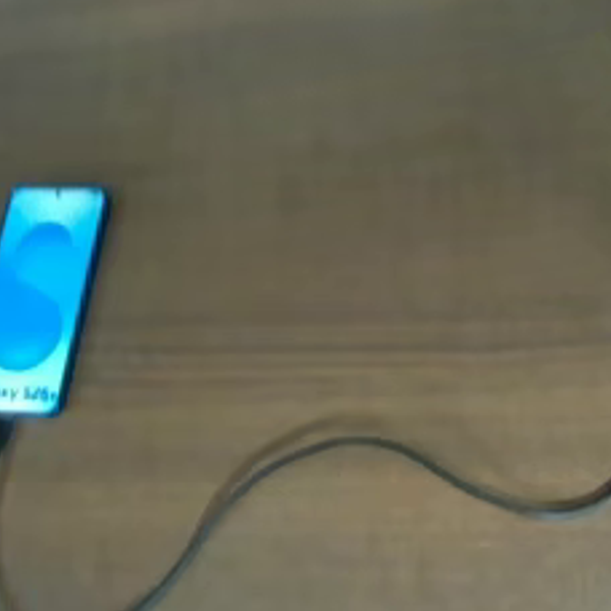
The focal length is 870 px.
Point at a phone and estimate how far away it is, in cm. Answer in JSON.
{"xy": [22, 352], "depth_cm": 56.2}
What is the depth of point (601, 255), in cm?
53.9
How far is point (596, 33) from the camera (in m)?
0.599
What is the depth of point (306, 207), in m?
0.580
